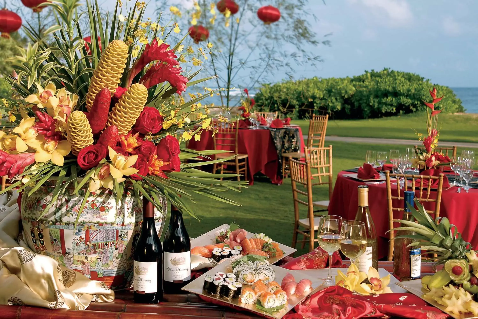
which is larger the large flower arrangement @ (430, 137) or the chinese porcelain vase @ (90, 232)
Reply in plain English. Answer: Going with the large flower arrangement.
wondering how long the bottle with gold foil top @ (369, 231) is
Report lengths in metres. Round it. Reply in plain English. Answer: I make the bottle with gold foil top @ (369, 231) about 0.3 metres.
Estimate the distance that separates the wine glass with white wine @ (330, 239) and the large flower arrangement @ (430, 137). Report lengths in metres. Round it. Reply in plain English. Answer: approx 2.7 metres
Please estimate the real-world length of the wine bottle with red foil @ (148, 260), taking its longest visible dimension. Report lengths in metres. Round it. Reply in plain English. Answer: It measures roughly 0.3 metres.
